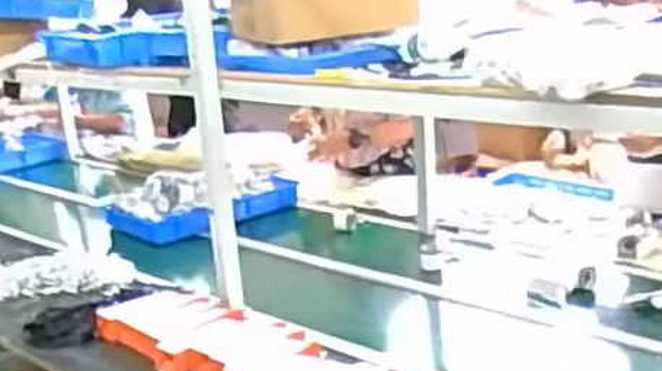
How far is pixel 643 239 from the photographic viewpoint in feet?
7.08

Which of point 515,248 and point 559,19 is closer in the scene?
point 559,19

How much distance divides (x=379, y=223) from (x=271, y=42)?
817 millimetres

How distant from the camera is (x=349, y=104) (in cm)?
290.6

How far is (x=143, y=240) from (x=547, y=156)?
46.30 inches

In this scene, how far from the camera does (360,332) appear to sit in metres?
2.87

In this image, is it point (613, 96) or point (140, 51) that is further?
point (140, 51)

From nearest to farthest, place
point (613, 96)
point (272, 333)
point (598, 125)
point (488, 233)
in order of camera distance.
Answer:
1. point (613, 96)
2. point (272, 333)
3. point (598, 125)
4. point (488, 233)

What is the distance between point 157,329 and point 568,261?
3.829 feet

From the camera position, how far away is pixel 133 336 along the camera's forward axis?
6.060 feet

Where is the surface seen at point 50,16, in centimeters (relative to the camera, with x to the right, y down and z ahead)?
(-84.2, -50.5, 269.0)

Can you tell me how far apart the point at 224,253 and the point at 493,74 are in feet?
2.72

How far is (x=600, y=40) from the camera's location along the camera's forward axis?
153.6cm

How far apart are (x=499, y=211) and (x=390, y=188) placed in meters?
0.52

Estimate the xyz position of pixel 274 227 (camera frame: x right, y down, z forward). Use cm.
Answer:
(-18.3, 13.7, 286.2)

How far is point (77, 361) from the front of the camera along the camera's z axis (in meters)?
1.87

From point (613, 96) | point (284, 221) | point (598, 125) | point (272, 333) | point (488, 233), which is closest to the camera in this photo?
point (613, 96)

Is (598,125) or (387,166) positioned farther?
(387,166)

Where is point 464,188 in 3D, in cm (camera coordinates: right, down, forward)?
(36.4, 0.8, 241.5)

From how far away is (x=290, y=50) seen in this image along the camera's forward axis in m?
1.84

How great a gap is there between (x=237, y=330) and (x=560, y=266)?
1015 millimetres

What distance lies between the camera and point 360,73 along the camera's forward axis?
1617mm

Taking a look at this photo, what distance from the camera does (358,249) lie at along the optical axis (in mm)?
2560
